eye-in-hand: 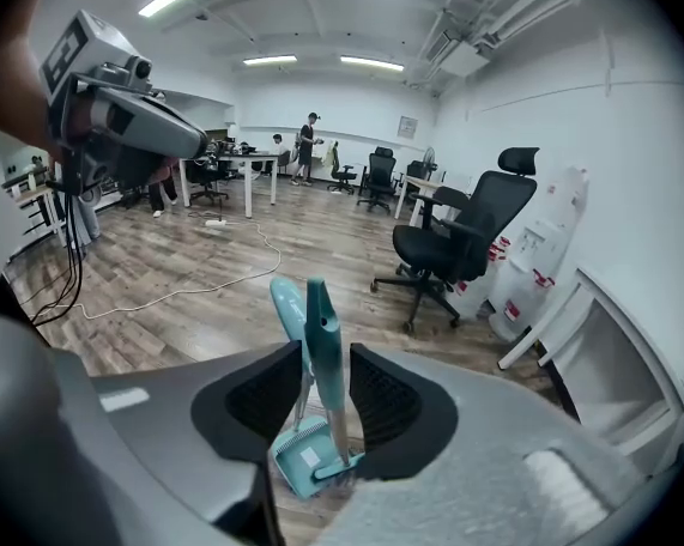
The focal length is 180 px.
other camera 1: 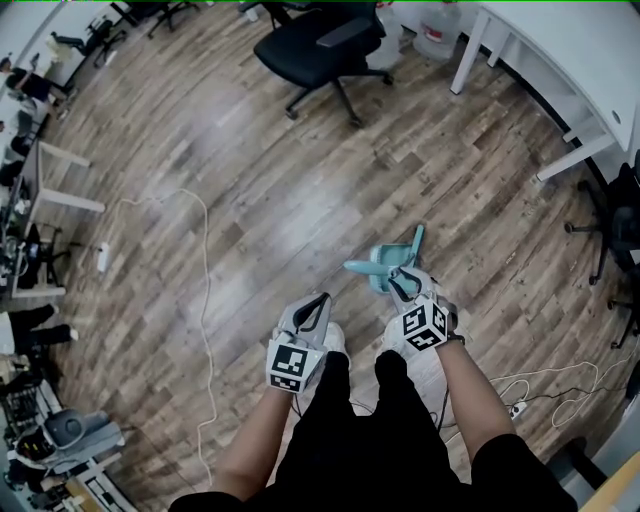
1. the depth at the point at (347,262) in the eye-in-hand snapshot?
1.57 m
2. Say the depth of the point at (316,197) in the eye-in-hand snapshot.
3.30 m
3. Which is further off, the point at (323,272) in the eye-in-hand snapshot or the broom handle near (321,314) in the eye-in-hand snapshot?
the point at (323,272) in the eye-in-hand snapshot
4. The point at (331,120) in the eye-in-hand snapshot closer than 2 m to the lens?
no
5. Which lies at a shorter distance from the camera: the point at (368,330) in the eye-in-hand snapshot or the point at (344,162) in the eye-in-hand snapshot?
the point at (368,330) in the eye-in-hand snapshot
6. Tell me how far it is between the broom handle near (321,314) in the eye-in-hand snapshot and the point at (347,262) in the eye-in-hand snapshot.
1.48 m
